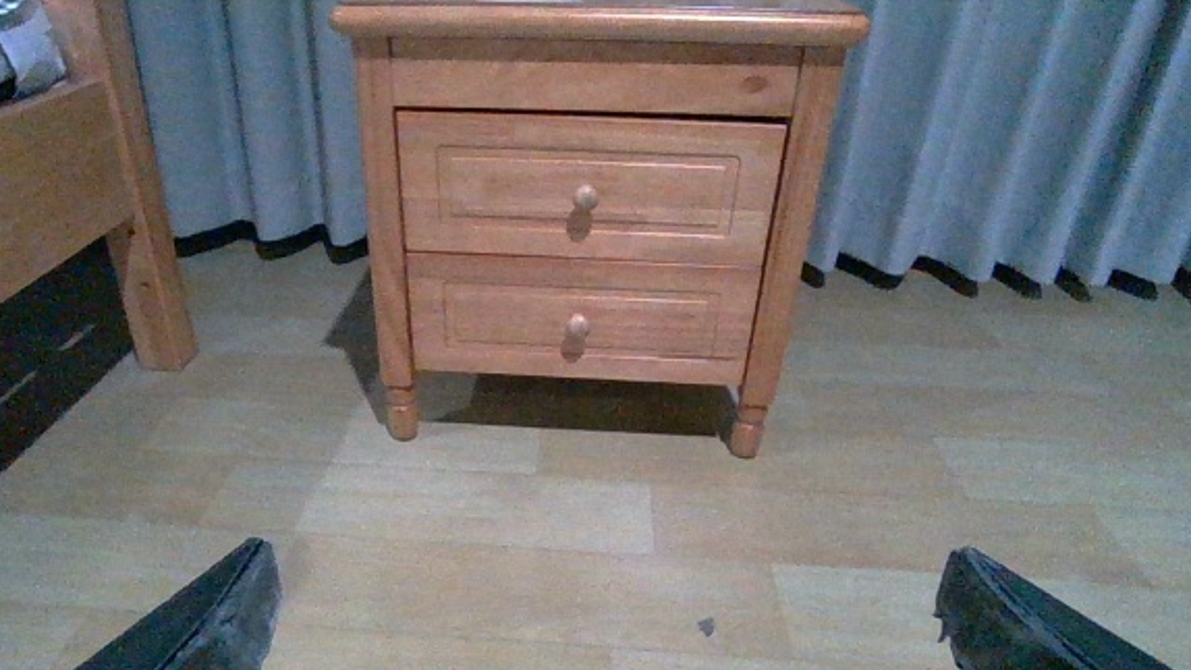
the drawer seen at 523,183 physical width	5.3 inches
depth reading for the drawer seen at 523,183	32.1 inches
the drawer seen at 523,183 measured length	14.5 inches
